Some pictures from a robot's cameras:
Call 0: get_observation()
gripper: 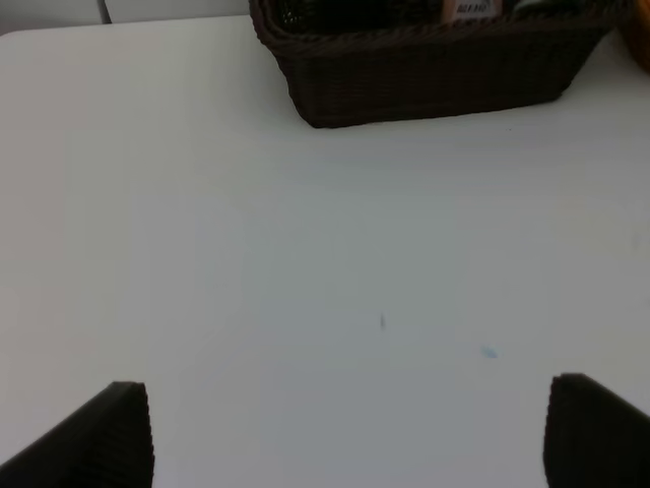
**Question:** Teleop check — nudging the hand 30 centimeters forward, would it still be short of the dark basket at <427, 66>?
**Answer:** Yes.

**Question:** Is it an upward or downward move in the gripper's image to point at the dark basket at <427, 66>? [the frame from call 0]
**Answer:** Up.

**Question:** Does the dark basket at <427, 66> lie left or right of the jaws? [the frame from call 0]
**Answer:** Right.

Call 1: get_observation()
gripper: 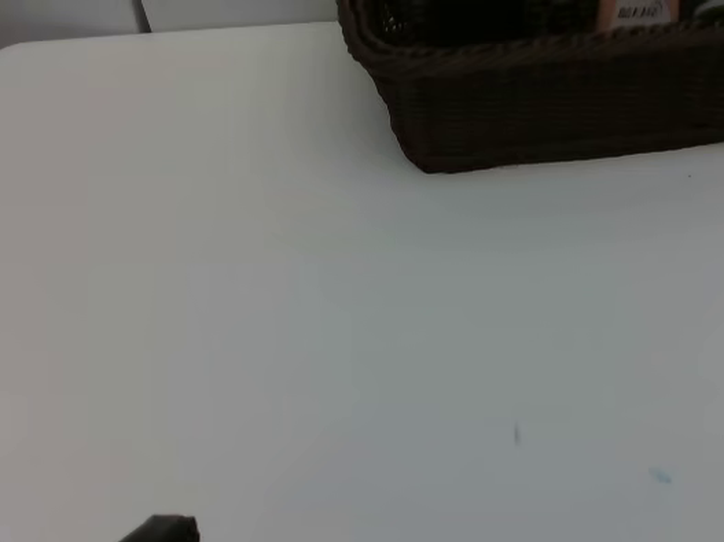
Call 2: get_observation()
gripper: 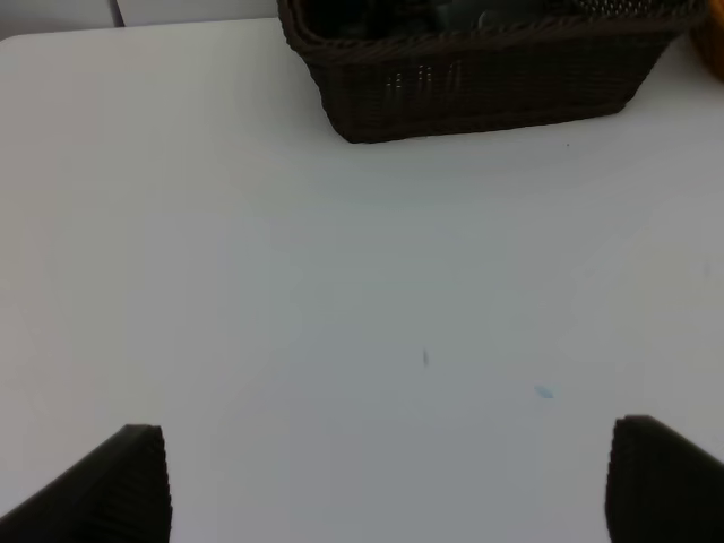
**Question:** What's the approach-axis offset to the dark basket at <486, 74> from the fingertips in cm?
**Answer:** About 40 centimeters.

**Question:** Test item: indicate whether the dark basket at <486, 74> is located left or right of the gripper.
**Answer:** Right.

